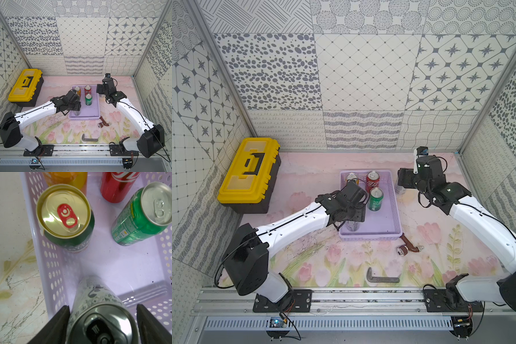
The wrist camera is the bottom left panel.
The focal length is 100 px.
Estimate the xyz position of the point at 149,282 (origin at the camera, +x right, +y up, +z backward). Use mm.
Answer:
(158, -57, -216)

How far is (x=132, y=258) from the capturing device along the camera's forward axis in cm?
21.8

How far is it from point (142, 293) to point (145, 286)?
18 mm

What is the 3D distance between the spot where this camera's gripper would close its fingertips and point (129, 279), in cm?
14.9

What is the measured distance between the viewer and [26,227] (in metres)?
0.223

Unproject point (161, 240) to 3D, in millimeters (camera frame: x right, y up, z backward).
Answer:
(181, 40, -202)

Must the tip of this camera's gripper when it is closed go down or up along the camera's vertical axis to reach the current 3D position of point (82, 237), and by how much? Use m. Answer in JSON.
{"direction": "up", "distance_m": 0.071}

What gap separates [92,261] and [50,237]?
0.122m

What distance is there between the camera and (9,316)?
0.215 m

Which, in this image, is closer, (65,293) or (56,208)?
(56,208)

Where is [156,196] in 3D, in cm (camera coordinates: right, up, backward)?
(9.0, 7.5, -10.9)

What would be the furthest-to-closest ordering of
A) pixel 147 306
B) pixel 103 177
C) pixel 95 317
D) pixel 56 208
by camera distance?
pixel 147 306 > pixel 103 177 > pixel 56 208 > pixel 95 317

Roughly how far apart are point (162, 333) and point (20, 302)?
23.9cm

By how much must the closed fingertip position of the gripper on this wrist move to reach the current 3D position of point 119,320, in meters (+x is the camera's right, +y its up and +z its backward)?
(0.009, 0.003, 0.023)

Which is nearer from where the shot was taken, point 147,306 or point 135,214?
point 135,214

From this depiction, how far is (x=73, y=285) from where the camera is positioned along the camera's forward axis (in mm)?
216

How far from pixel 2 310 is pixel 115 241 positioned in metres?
0.257

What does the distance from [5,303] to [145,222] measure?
278 mm

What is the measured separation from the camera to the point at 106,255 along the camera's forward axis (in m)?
0.218

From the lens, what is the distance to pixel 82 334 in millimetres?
72

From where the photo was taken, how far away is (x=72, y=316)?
78 mm

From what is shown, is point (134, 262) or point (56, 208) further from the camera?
point (134, 262)

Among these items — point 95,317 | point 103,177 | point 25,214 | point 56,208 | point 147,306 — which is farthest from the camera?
point 25,214

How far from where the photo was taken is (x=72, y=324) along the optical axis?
7.3cm

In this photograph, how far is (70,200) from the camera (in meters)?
0.108

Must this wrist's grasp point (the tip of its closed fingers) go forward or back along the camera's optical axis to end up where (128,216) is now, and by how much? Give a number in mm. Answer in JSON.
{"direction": "forward", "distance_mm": 34}
